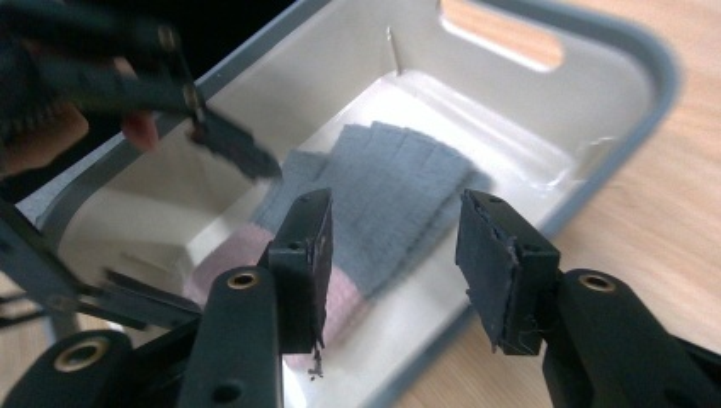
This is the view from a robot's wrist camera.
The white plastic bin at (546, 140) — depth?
0.225 m.

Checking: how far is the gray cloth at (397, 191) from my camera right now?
0.213 m.

